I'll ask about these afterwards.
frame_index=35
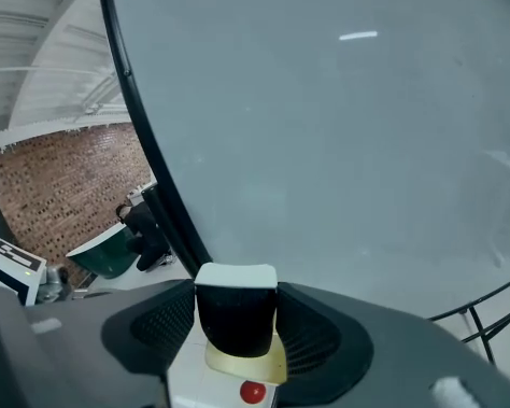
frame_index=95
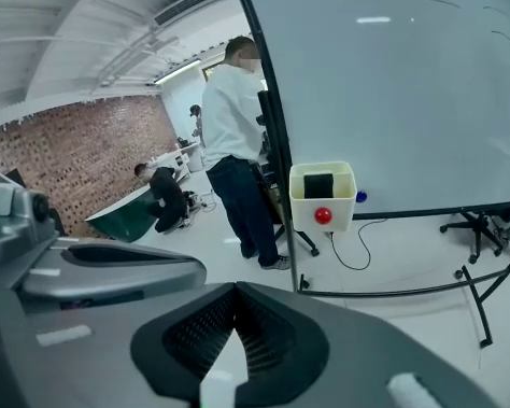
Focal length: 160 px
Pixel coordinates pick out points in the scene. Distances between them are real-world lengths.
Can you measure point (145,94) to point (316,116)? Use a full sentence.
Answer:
The straight-line distance between point (145,94) and point (316,116) is 180.6in.
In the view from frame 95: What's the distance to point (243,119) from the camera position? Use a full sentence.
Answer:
From the lens, point (243,119) is about 25.3in away.
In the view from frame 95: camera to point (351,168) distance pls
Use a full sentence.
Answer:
From the lens, point (351,168) is about 13.2in away.
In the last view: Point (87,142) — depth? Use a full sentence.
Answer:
The depth at point (87,142) is 78.8in.
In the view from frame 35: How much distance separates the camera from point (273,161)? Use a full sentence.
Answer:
The camera is separated from point (273,161) by 4.7in.
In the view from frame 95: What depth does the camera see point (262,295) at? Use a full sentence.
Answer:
By my estimate, point (262,295) is 3.2in from the camera.
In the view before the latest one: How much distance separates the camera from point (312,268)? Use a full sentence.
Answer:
The picture puts point (312,268) at a depth of 6.6in.
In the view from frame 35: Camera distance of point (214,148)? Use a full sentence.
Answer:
In camera coordinates, point (214,148) has a depth of 4.8in.
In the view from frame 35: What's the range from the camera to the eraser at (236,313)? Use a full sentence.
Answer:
The camera sees the eraser at (236,313) at a depth of 3.2in.
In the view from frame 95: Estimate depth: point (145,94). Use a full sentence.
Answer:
The depth at point (145,94) is 117.7in.
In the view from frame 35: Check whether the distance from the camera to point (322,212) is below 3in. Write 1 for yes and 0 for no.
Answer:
0
